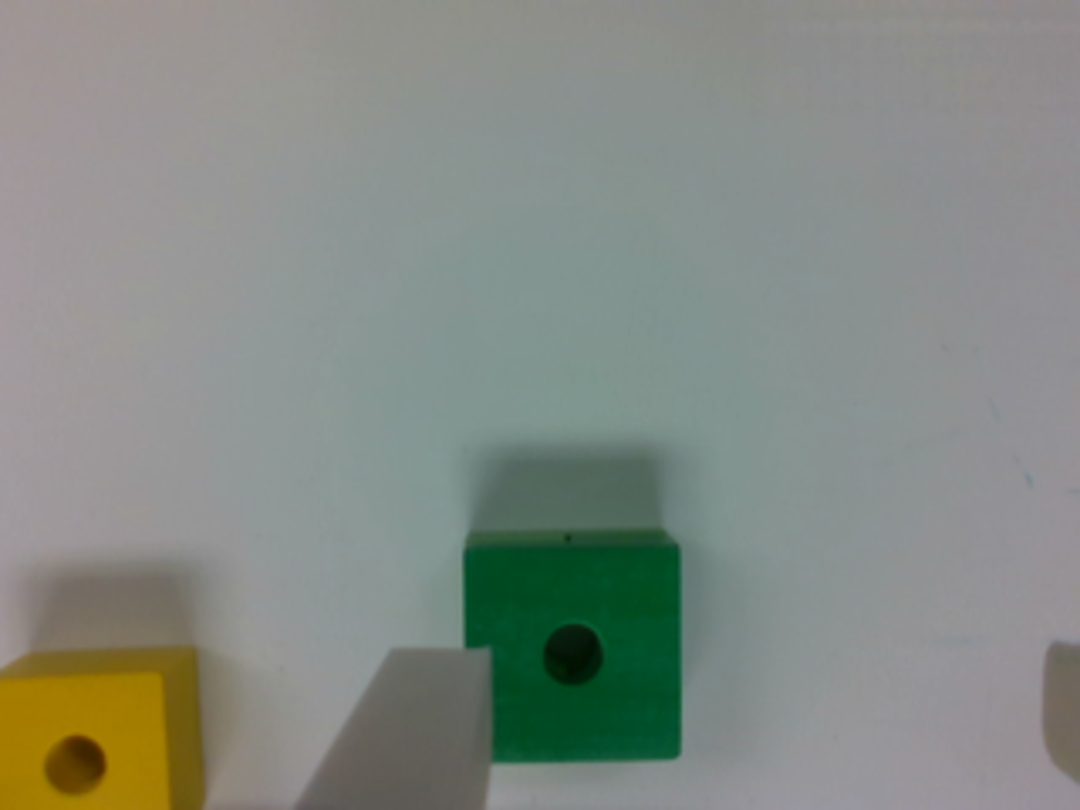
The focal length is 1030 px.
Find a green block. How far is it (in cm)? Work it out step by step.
Pixel: (575, 649)
Edges: (573, 534), (573, 761)
Apparent size = 761 - 534 = 227 px
Actual size ≈ 5.8 cm
Distance from the camera = focal length * actual size / apparent size = 1030 * 5.8 / 227 = 26.3 cm
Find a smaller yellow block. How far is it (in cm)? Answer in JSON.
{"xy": [96, 737], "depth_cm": 27.2}
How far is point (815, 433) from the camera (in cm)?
29.7
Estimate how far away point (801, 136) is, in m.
0.293
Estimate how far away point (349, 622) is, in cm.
29.6
